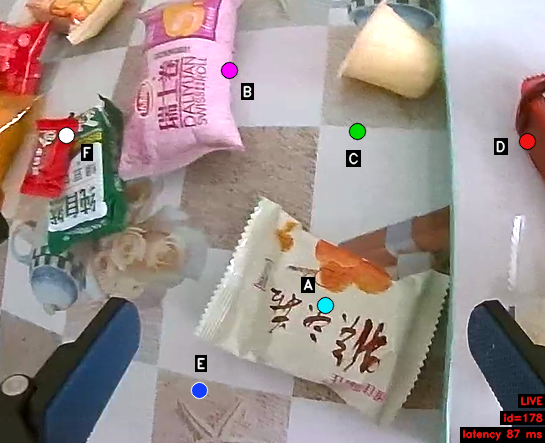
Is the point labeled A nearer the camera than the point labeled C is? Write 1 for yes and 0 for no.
1
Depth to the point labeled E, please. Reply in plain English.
Looks like 168mm.
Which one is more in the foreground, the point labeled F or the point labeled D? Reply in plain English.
Closer: the point labeled D
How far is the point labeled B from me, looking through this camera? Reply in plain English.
Close to 178mm.
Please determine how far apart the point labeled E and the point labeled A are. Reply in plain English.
Straight line: 75mm.
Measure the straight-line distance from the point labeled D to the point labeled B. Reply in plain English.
The distance is about 140mm.
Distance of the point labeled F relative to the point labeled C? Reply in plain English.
I get 144mm.
